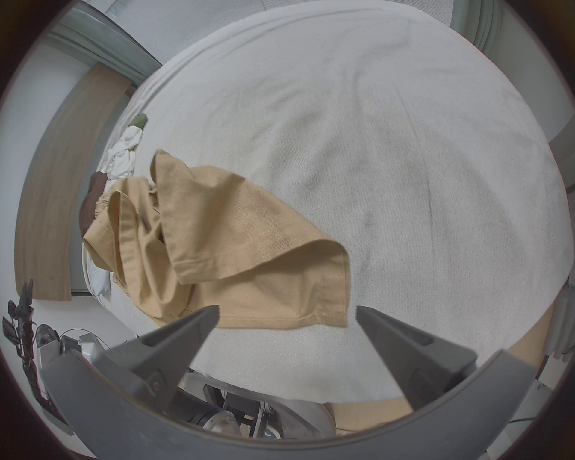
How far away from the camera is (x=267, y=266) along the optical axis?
0.140 meters

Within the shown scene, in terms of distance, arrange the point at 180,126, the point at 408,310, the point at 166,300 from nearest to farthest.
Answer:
the point at 408,310
the point at 166,300
the point at 180,126

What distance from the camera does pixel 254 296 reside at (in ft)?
0.477

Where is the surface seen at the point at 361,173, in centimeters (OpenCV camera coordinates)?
(7.0, -5.3, 13.1)

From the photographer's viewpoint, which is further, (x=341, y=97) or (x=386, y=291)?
(x=341, y=97)

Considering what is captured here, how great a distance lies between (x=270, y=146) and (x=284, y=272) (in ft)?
0.457

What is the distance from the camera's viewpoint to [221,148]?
0.193 m

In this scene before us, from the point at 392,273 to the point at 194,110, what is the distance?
415 millimetres

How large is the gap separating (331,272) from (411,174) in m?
0.120

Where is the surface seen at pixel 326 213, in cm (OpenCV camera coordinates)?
(3.6, -1.5, 13.7)

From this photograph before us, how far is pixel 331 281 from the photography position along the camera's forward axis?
124 mm

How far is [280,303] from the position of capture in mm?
138

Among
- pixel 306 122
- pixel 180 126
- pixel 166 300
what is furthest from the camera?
pixel 180 126

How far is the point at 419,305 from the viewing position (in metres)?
0.106

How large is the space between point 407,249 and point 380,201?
0.162 feet

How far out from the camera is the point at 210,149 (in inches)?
7.86

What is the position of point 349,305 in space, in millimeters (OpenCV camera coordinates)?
(55, 66, 124)

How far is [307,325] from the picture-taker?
0.133 meters

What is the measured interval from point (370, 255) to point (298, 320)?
0.087 meters

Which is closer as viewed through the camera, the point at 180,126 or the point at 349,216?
the point at 349,216

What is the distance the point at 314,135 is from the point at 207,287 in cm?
20.1

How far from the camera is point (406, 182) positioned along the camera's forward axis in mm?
119
